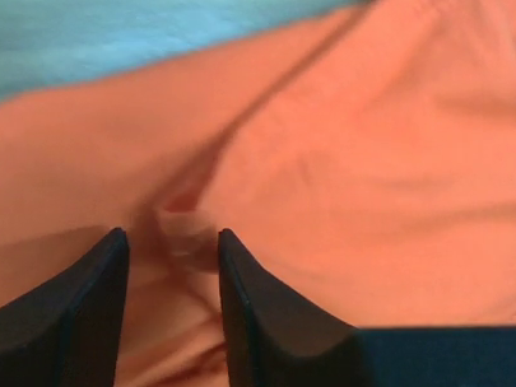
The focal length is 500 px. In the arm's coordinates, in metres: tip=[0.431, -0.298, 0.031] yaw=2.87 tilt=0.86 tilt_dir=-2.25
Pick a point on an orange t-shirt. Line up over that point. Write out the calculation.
Orange t-shirt: pixel (391, 148)
Where the gripper would land: (164, 230)
Offset right in the picture ≈ 0.090 m
Offset up in the picture ≈ 0.023 m
Picture right, in the arm's axes = (cos(yaw), sin(yaw)) = (cos(2.87), sin(2.87)) = (-0.963, 0.268)
Picture up, in the arm's axes = (-sin(yaw), cos(yaw)) = (-0.268, -0.963)
Move = offset right × picture right + offset up × picture up = 0.090 × (-0.963, 0.268) + 0.023 × (-0.268, -0.963) = (-0.093, 0.002) m
Target = tip + move = (0.431, -0.298) + (-0.093, 0.002) = (0.338, -0.296) m
Distance to move = √((-0.093)² + 0.002²) = 0.093 m
Lined up to begin with (within 0.02 m)? 0.093 ≥ 0.02, so no
